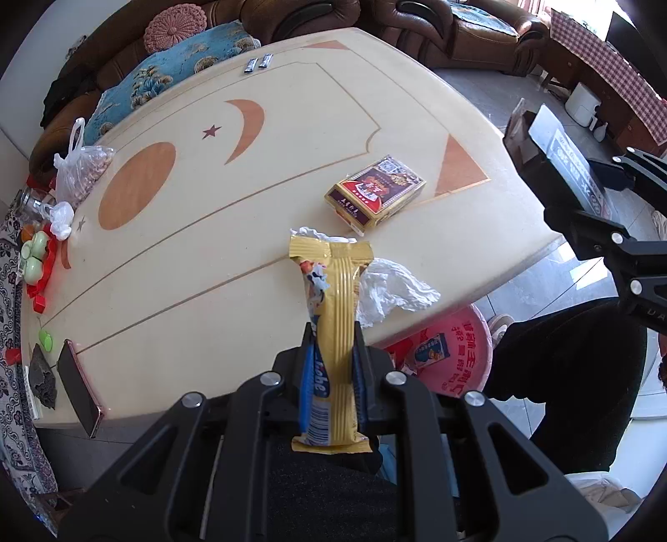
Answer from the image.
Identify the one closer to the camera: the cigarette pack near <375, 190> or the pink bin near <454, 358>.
The cigarette pack
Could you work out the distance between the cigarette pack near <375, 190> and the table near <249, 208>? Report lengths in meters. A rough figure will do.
About 0.15 m
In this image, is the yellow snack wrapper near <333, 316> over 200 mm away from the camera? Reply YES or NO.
NO
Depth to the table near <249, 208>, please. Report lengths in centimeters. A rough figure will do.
About 30 cm
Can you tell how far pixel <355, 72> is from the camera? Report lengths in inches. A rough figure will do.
About 16 in
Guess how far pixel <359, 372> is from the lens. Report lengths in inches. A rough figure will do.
About 3 in
